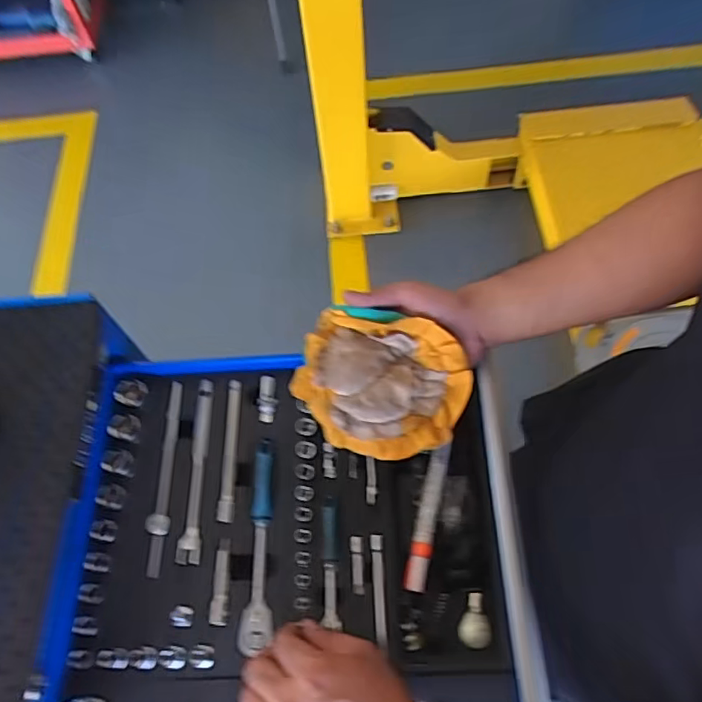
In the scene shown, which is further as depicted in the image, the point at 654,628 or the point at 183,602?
the point at 183,602

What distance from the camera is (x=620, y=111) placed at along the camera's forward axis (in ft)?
6.106

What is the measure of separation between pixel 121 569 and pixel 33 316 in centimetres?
26.0

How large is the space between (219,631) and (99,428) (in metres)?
0.227

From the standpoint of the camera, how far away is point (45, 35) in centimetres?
213.4

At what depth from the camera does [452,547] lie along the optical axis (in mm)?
521

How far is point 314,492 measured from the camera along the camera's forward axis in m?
0.529

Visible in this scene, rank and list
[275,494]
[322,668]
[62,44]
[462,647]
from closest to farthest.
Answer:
[322,668], [462,647], [275,494], [62,44]

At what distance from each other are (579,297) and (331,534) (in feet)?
1.012

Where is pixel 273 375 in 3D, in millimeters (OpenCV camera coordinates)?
(-83, 26, 600)

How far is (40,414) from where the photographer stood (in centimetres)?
50.6

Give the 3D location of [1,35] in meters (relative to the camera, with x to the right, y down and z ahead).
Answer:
(-1.330, -1.202, 2.151)

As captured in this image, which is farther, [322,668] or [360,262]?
[360,262]

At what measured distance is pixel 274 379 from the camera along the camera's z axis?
59.0cm

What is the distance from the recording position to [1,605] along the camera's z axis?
432mm

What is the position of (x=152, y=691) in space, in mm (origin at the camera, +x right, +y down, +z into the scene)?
(-168, 288, 471)

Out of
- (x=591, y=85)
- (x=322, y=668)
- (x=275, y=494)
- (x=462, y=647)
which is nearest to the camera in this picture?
(x=322, y=668)

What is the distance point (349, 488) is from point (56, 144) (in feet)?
7.740

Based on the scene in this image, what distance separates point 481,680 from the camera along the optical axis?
45.2 cm

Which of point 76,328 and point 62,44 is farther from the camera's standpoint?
point 62,44

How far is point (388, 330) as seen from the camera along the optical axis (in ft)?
1.675

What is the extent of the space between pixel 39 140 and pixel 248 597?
93.08 inches

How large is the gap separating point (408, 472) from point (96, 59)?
240.8cm
